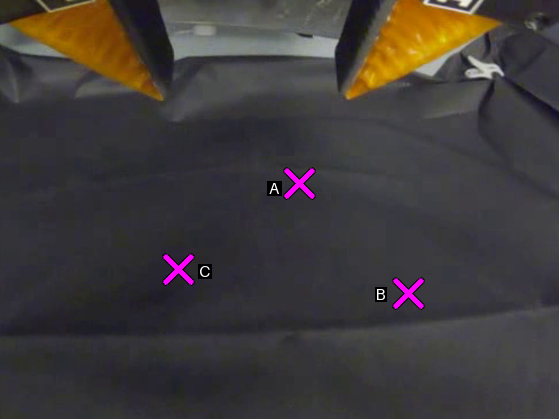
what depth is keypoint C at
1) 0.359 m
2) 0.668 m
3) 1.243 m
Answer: 1
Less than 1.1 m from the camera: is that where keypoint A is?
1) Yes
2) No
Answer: 1
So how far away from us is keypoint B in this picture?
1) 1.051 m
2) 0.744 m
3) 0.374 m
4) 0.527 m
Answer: 3
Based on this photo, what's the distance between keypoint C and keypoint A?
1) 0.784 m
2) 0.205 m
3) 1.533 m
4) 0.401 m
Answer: 2
